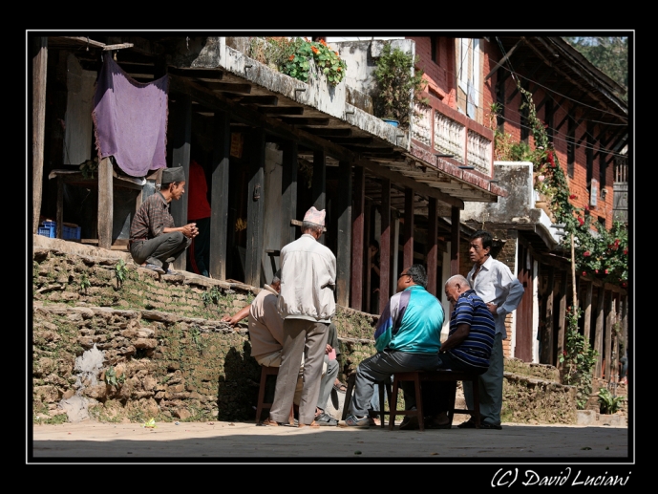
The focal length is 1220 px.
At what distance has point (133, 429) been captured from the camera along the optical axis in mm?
10143

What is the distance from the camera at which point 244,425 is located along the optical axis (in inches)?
452

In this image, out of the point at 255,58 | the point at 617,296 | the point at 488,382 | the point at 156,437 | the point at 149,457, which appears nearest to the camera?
the point at 149,457

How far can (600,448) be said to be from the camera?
8.90 metres

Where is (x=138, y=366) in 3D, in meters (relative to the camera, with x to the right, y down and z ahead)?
(-1.78, 1.12, 11.43)

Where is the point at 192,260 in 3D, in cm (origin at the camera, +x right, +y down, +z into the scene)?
(-188, 18, 1678)

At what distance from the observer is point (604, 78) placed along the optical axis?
114ft

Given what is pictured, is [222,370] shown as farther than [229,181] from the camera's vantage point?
No

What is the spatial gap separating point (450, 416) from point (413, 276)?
1385 mm

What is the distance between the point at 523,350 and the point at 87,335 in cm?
1937

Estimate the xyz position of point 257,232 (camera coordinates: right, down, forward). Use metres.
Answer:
(-1.02, -0.20, 17.44)

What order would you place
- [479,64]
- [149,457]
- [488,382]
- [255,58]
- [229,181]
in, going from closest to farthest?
1. [149,457]
2. [488,382]
3. [255,58]
4. [229,181]
5. [479,64]

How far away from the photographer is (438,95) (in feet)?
88.2

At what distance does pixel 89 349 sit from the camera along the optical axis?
10.9 m

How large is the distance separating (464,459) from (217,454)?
1536 millimetres

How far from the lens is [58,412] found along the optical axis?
34.0ft

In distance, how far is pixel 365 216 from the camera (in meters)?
24.2

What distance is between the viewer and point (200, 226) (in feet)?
56.0

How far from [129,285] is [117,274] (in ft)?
0.89

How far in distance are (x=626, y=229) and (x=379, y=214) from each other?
378 inches

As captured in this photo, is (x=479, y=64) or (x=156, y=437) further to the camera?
(x=479, y=64)

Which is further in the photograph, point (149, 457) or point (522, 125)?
point (522, 125)

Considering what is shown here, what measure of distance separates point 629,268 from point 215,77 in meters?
9.07
